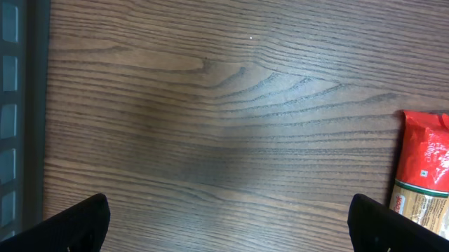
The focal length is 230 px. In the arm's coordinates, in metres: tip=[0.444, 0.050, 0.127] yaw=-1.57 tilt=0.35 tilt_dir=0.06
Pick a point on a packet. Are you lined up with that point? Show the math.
Packet: pixel (419, 202)
Where the gripper would land: (227, 146)
Offset right in the image ≈ 0.173 m
Offset up in the image ≈ -0.044 m
Image right, in the arm's axes = (cos(yaw), sin(yaw)) = (cos(-1.57), sin(-1.57)) = (0.001, -1.000)
Image up, in the arm's axes = (-sin(yaw), cos(yaw)) = (1.000, 0.001)
Move = offset right × image right + offset up × image up = 0.173 × (0.001, -1.000) + (-0.044) × (1.000, 0.001) = (-0.044, -0.173) m
Target = tip + move = (0.444, 0.050) + (-0.044, -0.173) = (0.400, -0.123) m
Distance to move = √((-0.044)² + (-0.173)²) = 0.179 m
Lined up (within 0.02 m)? 0.179 ≥ 0.02, so no
